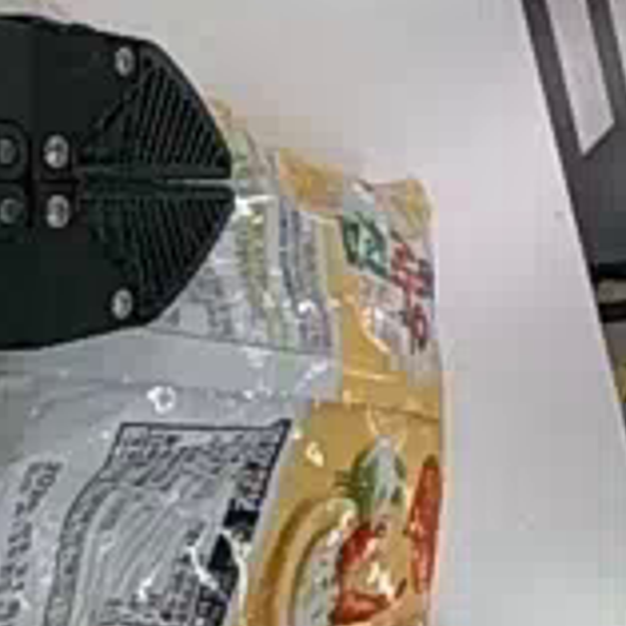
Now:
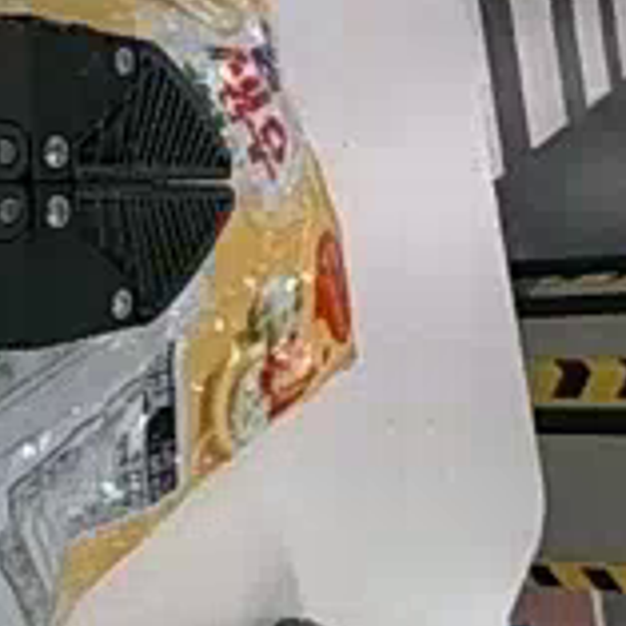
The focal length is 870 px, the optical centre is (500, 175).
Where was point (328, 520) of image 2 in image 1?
[465, 579]
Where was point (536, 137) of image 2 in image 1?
[585, 140]
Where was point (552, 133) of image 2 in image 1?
[600, 134]
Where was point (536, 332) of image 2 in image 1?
[603, 338]
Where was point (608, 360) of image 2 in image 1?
out of view
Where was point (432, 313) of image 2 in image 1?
[533, 363]
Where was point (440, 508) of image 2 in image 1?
[558, 550]
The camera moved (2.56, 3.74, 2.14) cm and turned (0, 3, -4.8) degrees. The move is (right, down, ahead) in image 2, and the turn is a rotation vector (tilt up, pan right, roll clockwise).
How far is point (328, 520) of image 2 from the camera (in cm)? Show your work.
Match in image 1: (465, 579)
Lens distortion: small
Without the rotation = (465, 579) rotated by (0, -3, 4.8) degrees = (385, 575)
Parallax in x = 385 - 328 = 57 px
Pixels from centre = 385 - 500 = -115 px
Depth = (focal length · move right - pixels from centre · move ahead) / parallax = (870 · 2.56 - (-115) · 2.14) / 57 = (2227.2 - (-246.1)) / 57 = 2473.3 / 57 = 43.4 cm
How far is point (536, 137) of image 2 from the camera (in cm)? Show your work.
Match in image 1: (585, 140)
Lens distortion: small
Without the rotation = (585, 140) rotated by (0, -3, 4.8) degrees = (542, 145)
Parallax in y = 145 - 137 = 8 px, too small to triangulate
Depth ≈ 334.7 cm
